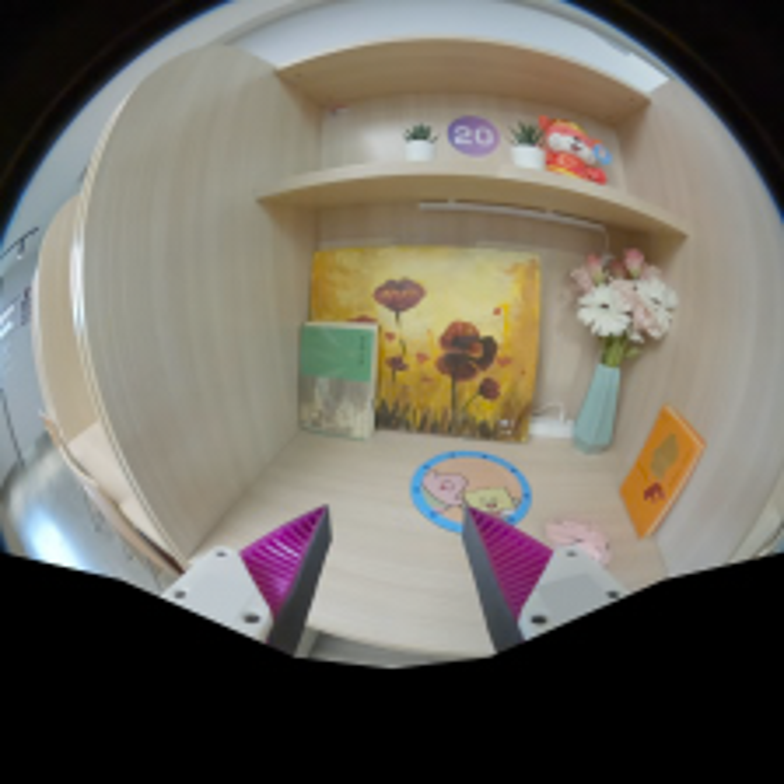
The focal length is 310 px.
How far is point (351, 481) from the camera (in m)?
0.53
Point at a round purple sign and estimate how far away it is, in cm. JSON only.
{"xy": [460, 138], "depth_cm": 47.3}
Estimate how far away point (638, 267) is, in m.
0.38
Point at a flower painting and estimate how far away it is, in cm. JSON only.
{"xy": [460, 348], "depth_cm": 60.5}
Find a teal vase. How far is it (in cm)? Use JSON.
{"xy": [593, 425], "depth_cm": 52.6}
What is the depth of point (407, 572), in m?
0.36
